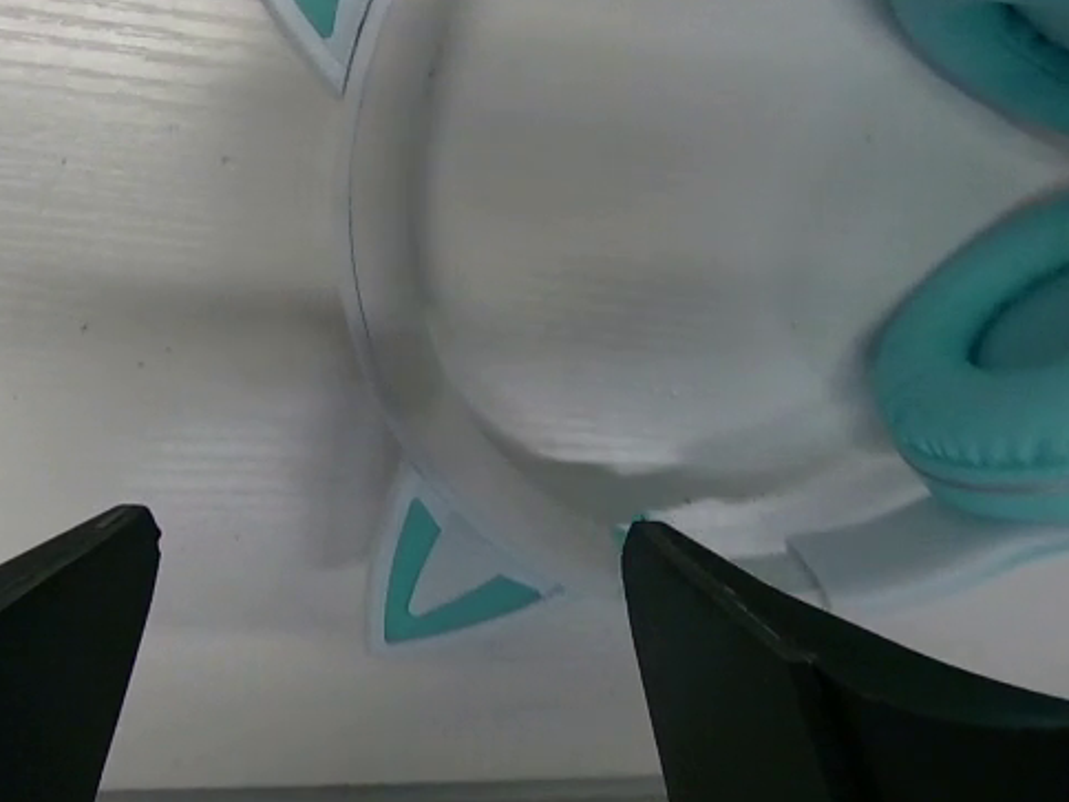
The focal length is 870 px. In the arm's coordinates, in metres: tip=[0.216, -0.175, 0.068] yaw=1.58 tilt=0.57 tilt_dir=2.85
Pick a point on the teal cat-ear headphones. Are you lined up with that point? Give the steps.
Teal cat-ear headphones: at (1001, 361)
Going straight down, the gripper lands at: (349, 422)
Offset right in the picture ≈ 0.141 m
Offset up in the picture ≈ 0.018 m
Picture right, in the arm's axes = (cos(yaw), sin(yaw)) = (cos(1.58), sin(1.58)) = (-0.009, 1.000)
Picture up, in the arm's axes = (-sin(yaw), cos(yaw)) = (-1.000, -0.009)
Move = offset right × picture right + offset up × picture up = 0.141 × (-0.009, 1.000) + 0.018 × (-1.000, -0.009) = (-0.019, 0.141) m
New position = tip + move = (0.216, -0.175) + (-0.019, 0.141) = (0.197, -0.034) m
Length of the move = √((-0.019)² + 0.141²) = 0.142 m
Lined up (within 0.02 m)? 0.142 ≥ 0.02, so no
